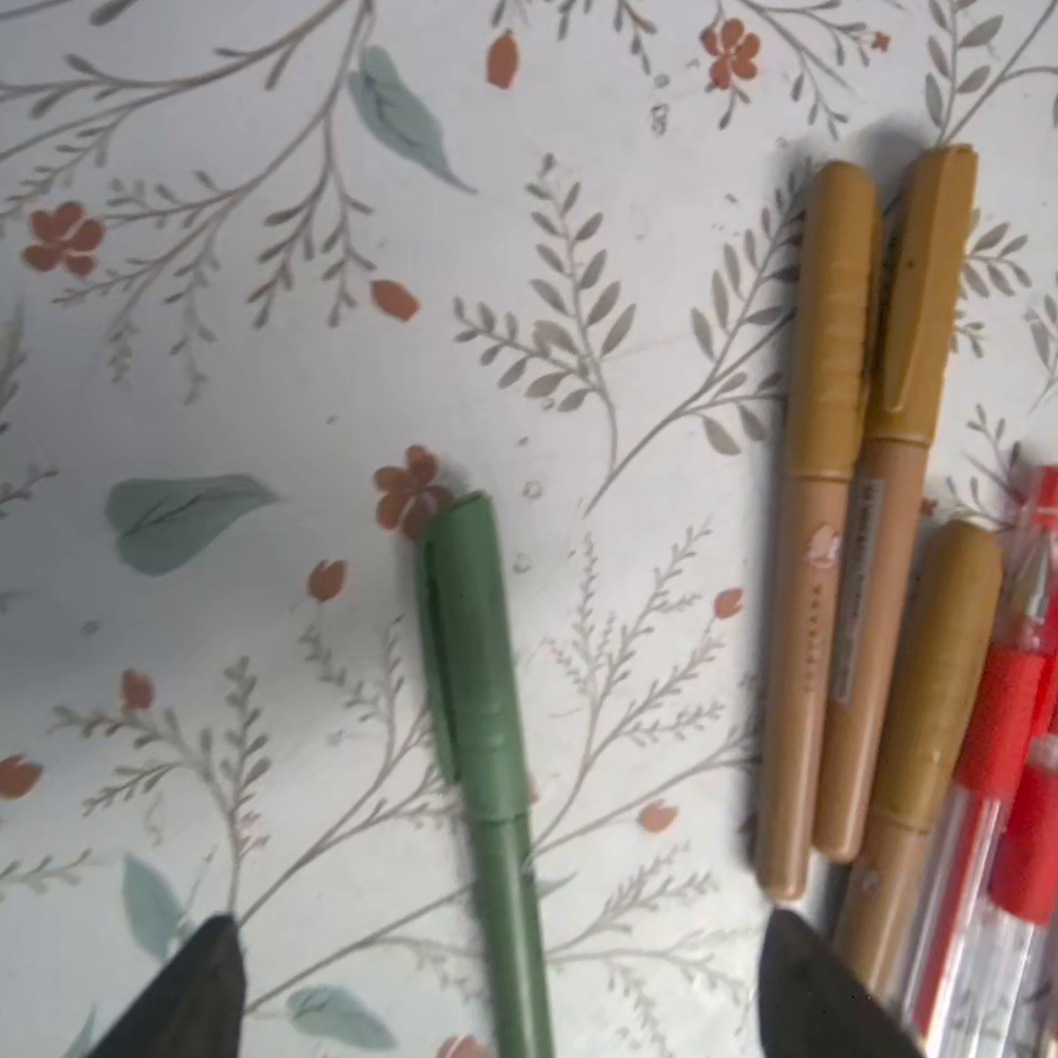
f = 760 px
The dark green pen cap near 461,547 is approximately 17 millimeters in width.
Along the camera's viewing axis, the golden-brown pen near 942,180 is 145 millimeters out.
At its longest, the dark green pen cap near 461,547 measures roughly 56 millimeters.
